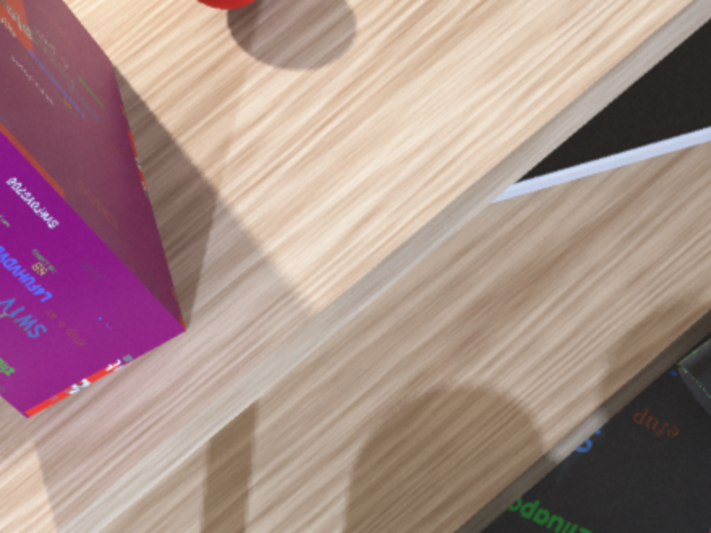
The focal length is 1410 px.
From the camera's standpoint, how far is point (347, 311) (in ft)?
1.536

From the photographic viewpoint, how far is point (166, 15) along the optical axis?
1.944ft

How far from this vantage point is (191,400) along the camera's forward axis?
0.462m

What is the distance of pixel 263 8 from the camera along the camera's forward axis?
568 mm

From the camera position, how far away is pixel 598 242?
62.2 centimetres

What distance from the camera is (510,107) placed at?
1.571ft

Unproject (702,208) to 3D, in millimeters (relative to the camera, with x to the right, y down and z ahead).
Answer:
(151, -25, 609)

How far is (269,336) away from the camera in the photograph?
465 mm

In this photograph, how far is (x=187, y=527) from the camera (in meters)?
0.626

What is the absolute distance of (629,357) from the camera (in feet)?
1.907
